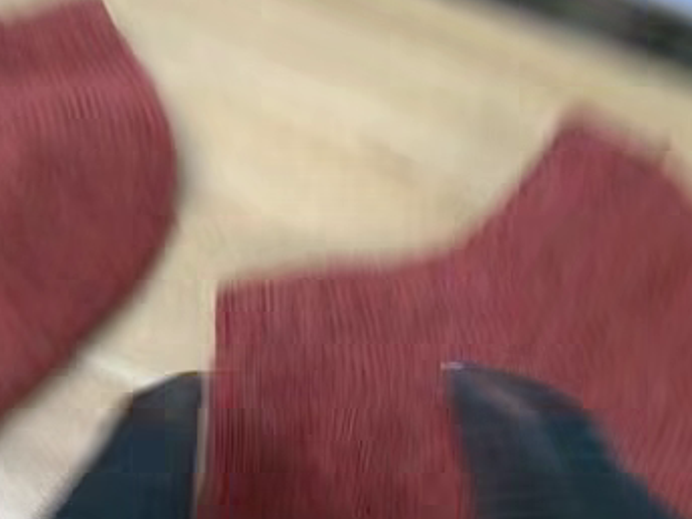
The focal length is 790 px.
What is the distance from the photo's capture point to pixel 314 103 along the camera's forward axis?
157mm

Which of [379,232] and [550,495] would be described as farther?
[379,232]

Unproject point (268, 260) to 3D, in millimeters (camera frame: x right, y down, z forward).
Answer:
(-14, 0, 138)

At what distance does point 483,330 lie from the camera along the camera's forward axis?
13.2cm

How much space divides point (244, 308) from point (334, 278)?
1.7cm

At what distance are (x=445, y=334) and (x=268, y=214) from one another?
0.039 meters

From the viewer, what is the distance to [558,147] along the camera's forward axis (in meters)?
0.157

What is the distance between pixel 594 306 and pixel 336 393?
51mm

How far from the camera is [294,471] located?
0.359 feet

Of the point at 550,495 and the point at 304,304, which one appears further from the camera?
the point at 304,304

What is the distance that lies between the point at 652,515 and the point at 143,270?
0.092m

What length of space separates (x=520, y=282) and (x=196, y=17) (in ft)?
0.282

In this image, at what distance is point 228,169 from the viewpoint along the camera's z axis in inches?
5.77

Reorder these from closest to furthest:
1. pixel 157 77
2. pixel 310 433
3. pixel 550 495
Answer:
pixel 550 495 < pixel 310 433 < pixel 157 77

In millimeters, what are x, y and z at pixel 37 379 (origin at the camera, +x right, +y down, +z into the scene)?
(-51, 20, 123)

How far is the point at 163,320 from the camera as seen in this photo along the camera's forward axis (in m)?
0.131

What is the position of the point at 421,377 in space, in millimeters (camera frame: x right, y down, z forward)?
(11, 18, 120)

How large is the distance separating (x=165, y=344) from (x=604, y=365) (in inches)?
2.86

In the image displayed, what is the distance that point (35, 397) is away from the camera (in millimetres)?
122

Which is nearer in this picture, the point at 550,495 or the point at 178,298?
the point at 550,495

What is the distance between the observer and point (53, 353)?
0.126 meters

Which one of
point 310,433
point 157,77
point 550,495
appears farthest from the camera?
point 157,77

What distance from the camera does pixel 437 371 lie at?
0.400ft
